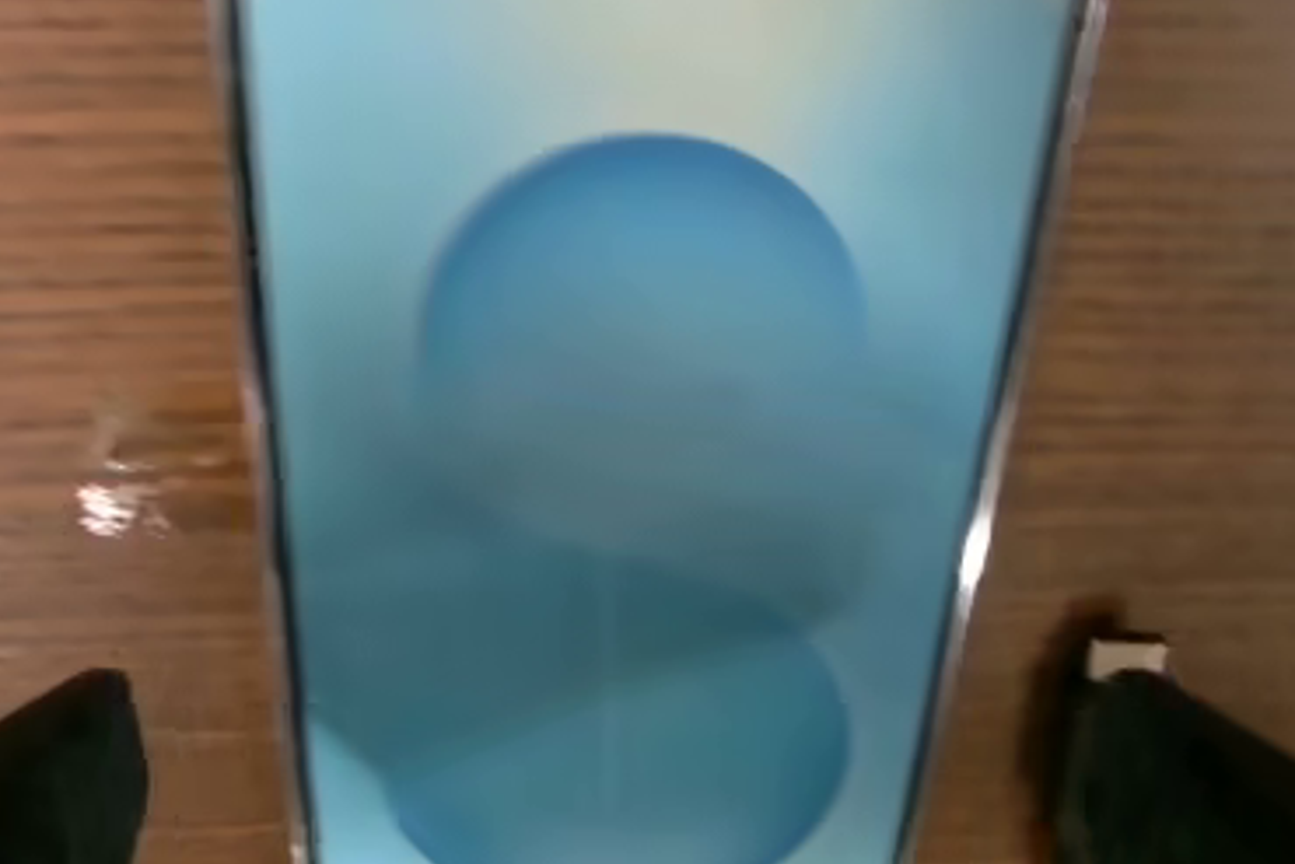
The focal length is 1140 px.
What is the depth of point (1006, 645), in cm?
13.1
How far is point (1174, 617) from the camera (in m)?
0.132
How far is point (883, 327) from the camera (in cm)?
10.6
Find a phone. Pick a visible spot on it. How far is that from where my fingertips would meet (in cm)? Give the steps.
Where the fingertips would meet: at (612, 731), depth ≈ 9.5 cm
Phone: at (659, 43), depth ≈ 9.3 cm
Ahead = object depth - fingertip depth = 9.3 - 9.5 = -0.2 cm
Right of the fingertips ≈ 0.4 cm
Down from the fingertips ≈ -5.7 cm
Total distance = √(ahead² + right² + down²) = √((-0.2)² + 0.4² + (-5.7)²) = 5.7 cm
